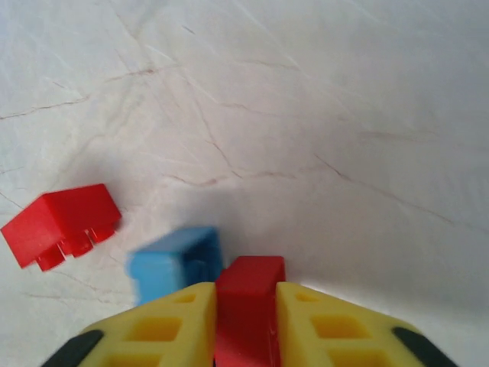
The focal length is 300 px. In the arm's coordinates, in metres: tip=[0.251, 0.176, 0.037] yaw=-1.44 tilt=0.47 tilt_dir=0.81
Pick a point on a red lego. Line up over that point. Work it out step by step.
Red lego: pixel (63, 221)
Going straight down, the gripper lands at: (245, 297)
Offset right in the picture ≈ -0.074 m
Offset up in the picture ≈ 0.020 m
Picture right, in the arm's axes = (cos(yaw), sin(yaw)) = (cos(-1.44), sin(-1.44)) = (0.130, -0.991)
Picture up, in the arm's axes = (-sin(yaw), cos(yaw)) = (0.991, 0.130)
Move = offset right × picture right + offset up × picture up = -0.074 × (0.130, -0.991) + 0.020 × (0.991, 0.130) = (0.010, 0.076) m
Target = tip + move = (0.251, 0.176) + (0.010, 0.076) = (0.261, 0.252) m
Length of the move = √(0.010² + 0.076²) = 0.077 m
Lined up already (within 0.02 m)? 0.077 ≥ 0.02, so no
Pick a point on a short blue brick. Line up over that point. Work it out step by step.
Short blue brick: pixel (184, 259)
Going straight down, the gripper lands at: (245, 297)
Offset right in the picture ≈ -0.022 m
Offset up in the picture ≈ 0.009 m
Picture right, in the arm's axes = (cos(yaw), sin(yaw)) = (cos(-1.44), sin(-1.44)) = (0.130, -0.991)
Picture up, in the arm's axes = (-sin(yaw), cos(yaw)) = (0.991, 0.130)
Move = offset right × picture right + offset up × picture up = -0.022 × (0.130, -0.991) + 0.009 × (0.991, 0.130) = (0.006, 0.023) m
Target = tip + move = (0.251, 0.176) + (0.006, 0.023) = (0.257, 0.199) m
Length of the move = √(0.006² + 0.023²) = 0.024 m
Lined up already (within 0.02 m)? 0.024 ≥ 0.02, so no
